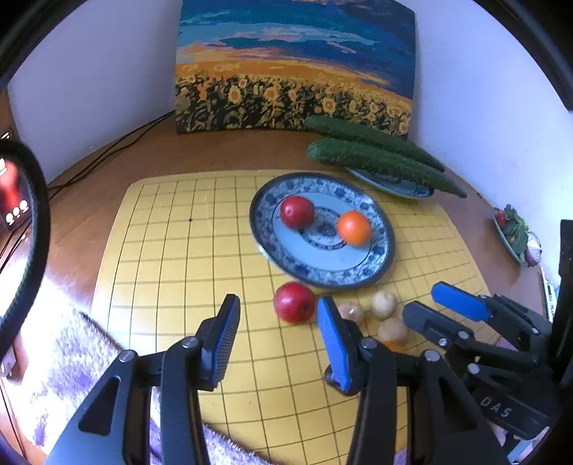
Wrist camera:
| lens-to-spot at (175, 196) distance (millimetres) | 223 |
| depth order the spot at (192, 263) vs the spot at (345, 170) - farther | spot at (345, 170) |
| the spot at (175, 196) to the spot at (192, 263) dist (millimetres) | 94 |
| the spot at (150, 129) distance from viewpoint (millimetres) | 332 |
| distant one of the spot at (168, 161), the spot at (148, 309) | spot at (168, 161) |
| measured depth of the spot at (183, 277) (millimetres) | 168 |
